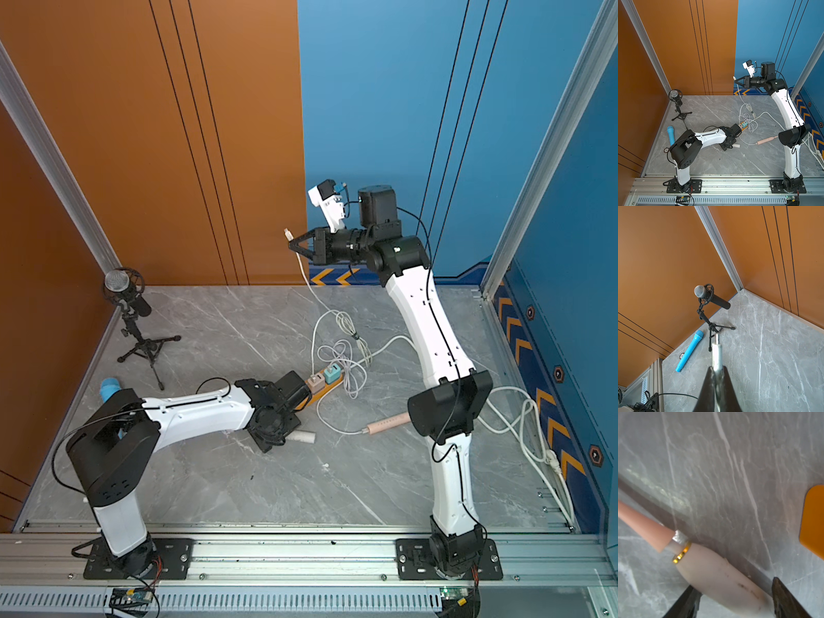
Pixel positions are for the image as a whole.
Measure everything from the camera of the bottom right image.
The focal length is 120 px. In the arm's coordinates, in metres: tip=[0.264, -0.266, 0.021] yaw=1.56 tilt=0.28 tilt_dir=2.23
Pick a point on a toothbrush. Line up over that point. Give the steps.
Toothbrush: at (714, 572)
Spot straight below the gripper: (737, 583)
Gap right in the image ≈ -0.017 m
Gap up in the image ≈ 0.026 m
Image right, in the arm's axes = (cos(yaw), sin(yaw)) = (cos(1.56), sin(1.56)) = (0.011, 1.000)
Image up, in the arm's axes = (-sin(yaw), cos(yaw)) = (-1.000, 0.011)
Move = gap right × image right + gap up × image up = -0.017 × (0.011, 1.000) + 0.026 × (-1.000, 0.011) = (-0.026, -0.017) m
Goal = tip + move = (0.264, -0.266) + (-0.026, -0.017) = (0.238, -0.283) m
Distance to move = √((-0.026)² + (-0.017)²) = 0.031 m
Lined up before the move (within 0.02 m)? 0.031 ≥ 0.02, so no
